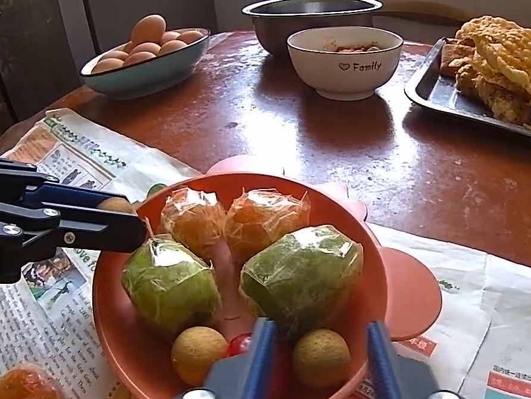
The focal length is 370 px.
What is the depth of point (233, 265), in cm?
18.8
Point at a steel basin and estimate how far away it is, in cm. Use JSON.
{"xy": [312, 15], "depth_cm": 35.9}
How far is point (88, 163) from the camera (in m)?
0.28
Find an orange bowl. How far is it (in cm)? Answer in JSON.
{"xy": [109, 318], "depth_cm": 14.9}
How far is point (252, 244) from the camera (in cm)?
17.1
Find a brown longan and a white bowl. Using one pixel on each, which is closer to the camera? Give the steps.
Brown longan: at (321, 357), depth: about 12.8 cm
White bowl: at (345, 64), depth: about 29.1 cm
Depths: 12.8 < 29.1
Closer: brown longan
